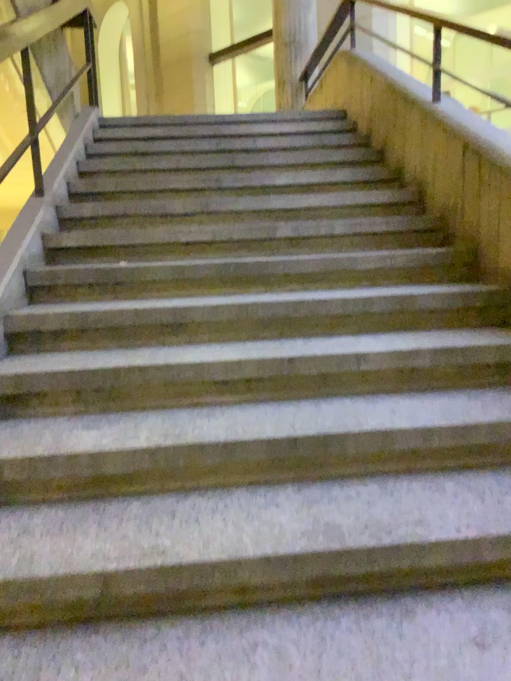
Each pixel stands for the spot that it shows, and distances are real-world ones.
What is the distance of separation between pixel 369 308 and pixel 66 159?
1.96 metres

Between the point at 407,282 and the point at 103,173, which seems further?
the point at 103,173

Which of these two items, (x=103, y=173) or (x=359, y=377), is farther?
(x=103, y=173)

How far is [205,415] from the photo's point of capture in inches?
64.1

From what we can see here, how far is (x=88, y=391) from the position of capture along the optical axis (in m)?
1.86

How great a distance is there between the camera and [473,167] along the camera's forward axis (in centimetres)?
250

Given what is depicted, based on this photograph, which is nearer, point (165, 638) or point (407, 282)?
point (165, 638)

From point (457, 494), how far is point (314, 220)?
1.74 meters

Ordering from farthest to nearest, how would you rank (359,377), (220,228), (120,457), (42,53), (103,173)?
(42,53) > (103,173) > (220,228) > (359,377) > (120,457)

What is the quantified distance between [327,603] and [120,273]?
65.5 inches

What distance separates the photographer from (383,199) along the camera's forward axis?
10.0ft

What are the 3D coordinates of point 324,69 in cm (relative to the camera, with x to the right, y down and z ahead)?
(60, -226, 484)

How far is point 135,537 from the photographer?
4.25ft

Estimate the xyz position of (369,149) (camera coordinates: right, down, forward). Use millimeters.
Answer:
(780, -1242, 3807)

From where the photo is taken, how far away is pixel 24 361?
188cm

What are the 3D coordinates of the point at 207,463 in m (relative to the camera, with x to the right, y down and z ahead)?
(-0.13, 0.37, 1.62)

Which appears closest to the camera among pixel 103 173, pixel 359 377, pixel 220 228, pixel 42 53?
pixel 359 377

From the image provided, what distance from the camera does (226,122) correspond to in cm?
436

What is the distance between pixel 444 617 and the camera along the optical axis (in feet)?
3.98

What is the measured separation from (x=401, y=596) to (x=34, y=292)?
182cm

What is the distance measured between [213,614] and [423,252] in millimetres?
1881

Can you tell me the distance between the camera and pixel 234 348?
6.50ft

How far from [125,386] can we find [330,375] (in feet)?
2.28
